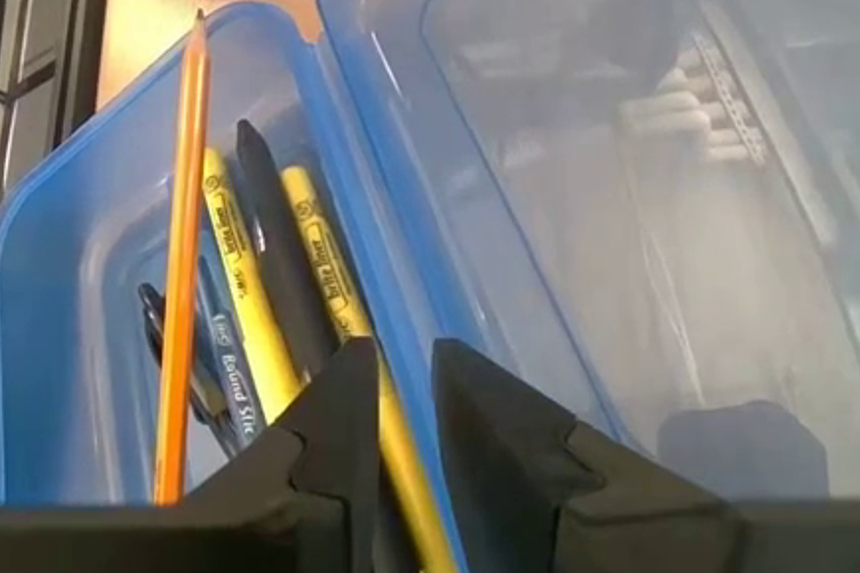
Where does the black pen at <297, 301> sit, left or right, with respect to the gripper?
left
How far forward along the gripper's pointing direction does the yellow pencil at <348, 315> sit relative to the gripper's fingertips? Give it in millimeters. Roughly is fine. Leave out the unit.
51
Is the closest approach of the TCP's axis to the orange pencil at <194, 68> within 40 millimeters?
nope
Is the yellow pencil at <348, 315> positioned to the left or right of the gripper in this frame?
left
